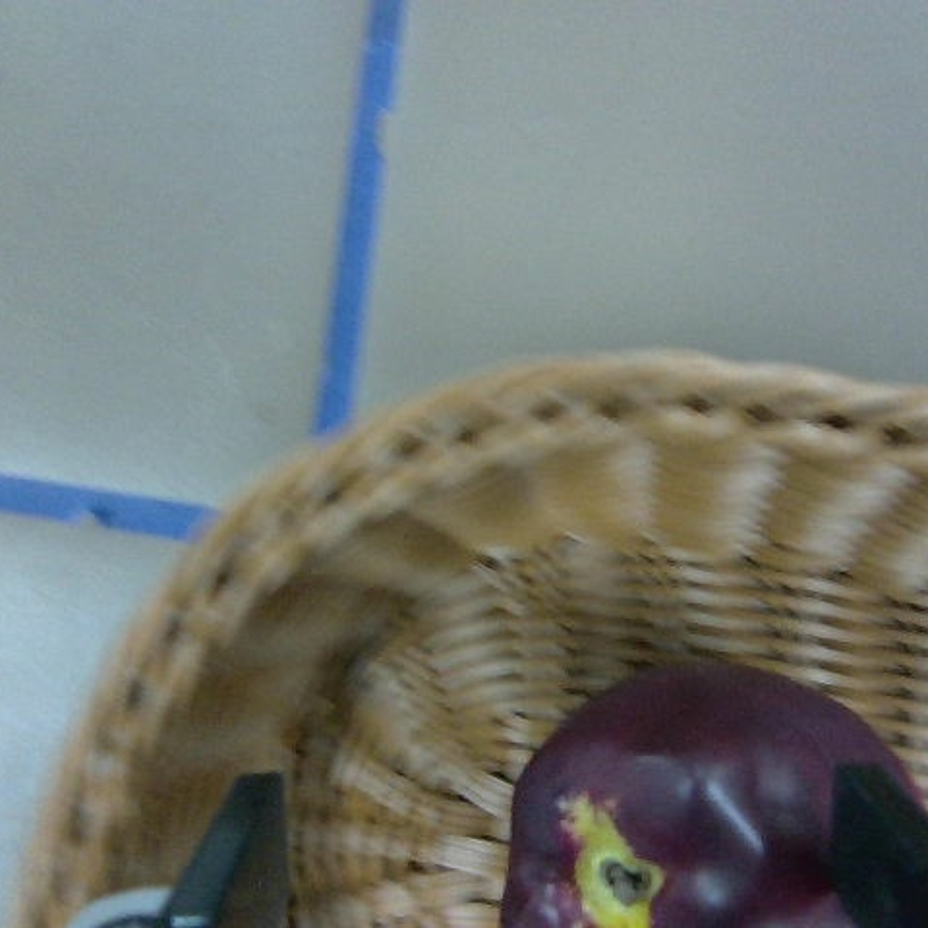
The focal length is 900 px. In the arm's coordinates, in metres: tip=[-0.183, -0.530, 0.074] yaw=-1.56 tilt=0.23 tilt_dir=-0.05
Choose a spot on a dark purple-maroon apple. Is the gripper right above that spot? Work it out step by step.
Dark purple-maroon apple: pixel (671, 811)
Spot straight below the gripper: (549, 780)
Gap right in the picture ≈ 0.020 m
Gap up in the picture ≈ -0.003 m
Picture right, in the arm's axes = (cos(yaw), sin(yaw)) = (cos(-1.56), sin(-1.56)) = (0.011, -1.000)
Picture up, in the arm's axes = (-sin(yaw), cos(yaw)) = (1.000, 0.011)
Move = gap right * picture right + gap up * picture up = 0.020 * (0.011, -1.000) + (-0.003) * (1.000, 0.011) = (-0.003, -0.020) m
New position = tip + move = (-0.183, -0.530) + (-0.003, -0.020) = (-0.186, -0.550) m
Distance to move = sqrt((-0.003)^2 + (-0.020)^2) = 0.02022 m
Lined up (within 0.02 m)? 0.02022 >= 0.02, so no
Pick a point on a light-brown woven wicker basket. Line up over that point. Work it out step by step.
Light-brown woven wicker basket: pixel (393, 617)
Spot straight below the gripper: (549, 780)
Gap right in the picture ≈ -0.034 m
Gap up in the picture ≈ 0.027 m
Picture right, in the arm's axes = (cos(yaw), sin(yaw)) = (cos(-1.56), sin(-1.56)) = (0.011, -1.000)
Picture up, in the arm's axes = (-sin(yaw), cos(yaw)) = (1.000, 0.011)
Move = gap right * picture right + gap up * picture up = -0.034 * (0.011, -1.000) + 0.027 * (1.000, 0.011) = (0.027, 0.034) m
New position = tip + move = (-0.183, -0.530) + (0.027, 0.034) = (-0.156, -0.496) m
Distance to move = sqrt(0.027^2 + 0.034^2) = 0.043 m
Lined up before the move (within 0.02 m)? 0.043 >= 0.02, so no
